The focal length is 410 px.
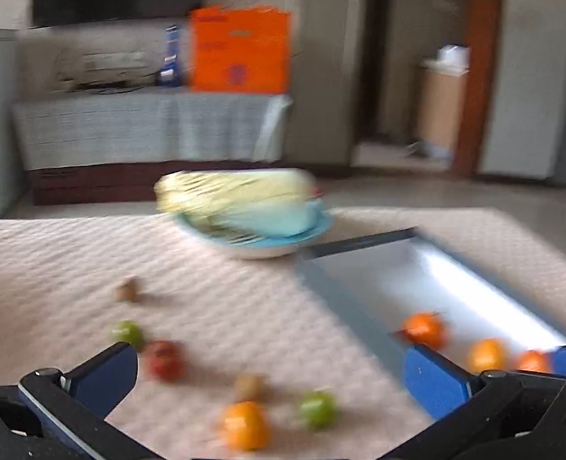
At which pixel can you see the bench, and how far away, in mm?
[14,291], 381 mm

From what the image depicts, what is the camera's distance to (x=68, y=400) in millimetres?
76

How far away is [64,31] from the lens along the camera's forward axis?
174.3 cm

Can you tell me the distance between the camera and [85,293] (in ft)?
1.298

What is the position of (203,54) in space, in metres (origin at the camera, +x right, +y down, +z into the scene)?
(-0.334, -0.752, 1.625)

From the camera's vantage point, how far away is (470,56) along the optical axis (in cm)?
245.5

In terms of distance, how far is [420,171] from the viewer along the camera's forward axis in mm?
2787

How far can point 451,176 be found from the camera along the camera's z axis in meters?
2.794

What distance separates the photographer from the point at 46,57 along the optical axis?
177.0cm

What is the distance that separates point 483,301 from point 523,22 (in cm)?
275.6

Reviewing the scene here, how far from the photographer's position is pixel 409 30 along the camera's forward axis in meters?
3.281

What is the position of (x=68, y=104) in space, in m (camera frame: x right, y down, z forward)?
(-0.922, -0.557, 1.560)

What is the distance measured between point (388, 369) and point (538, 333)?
17.7cm

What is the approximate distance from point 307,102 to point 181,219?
1822 mm

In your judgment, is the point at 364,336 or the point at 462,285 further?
the point at 462,285

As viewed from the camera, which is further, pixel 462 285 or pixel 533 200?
pixel 533 200

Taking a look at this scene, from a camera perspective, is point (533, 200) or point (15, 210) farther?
point (533, 200)

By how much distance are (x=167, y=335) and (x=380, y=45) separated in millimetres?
3547

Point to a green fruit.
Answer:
(317,408)
